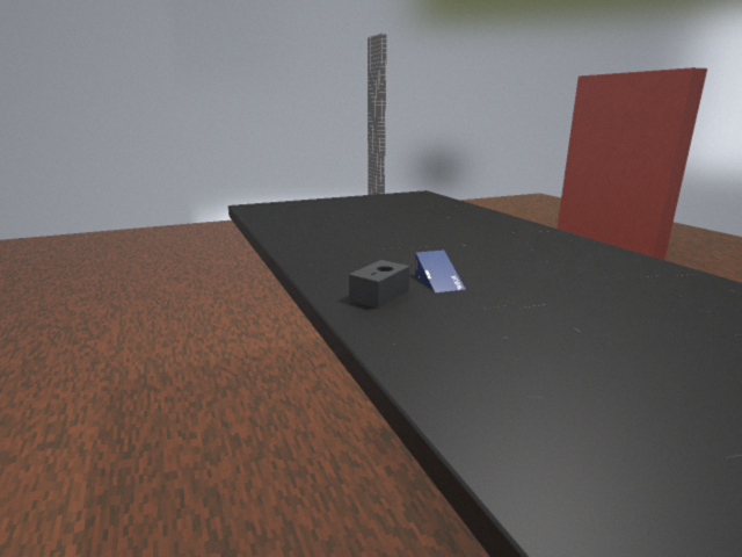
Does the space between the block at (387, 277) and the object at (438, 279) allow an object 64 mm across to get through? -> nope
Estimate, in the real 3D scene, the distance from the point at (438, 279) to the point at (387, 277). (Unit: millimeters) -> 94
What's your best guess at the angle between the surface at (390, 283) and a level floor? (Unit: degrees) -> 89
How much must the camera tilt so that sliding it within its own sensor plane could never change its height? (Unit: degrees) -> 70
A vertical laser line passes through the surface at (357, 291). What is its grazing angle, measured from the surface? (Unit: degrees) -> 0
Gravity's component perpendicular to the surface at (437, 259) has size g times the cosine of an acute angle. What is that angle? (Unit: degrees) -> 25
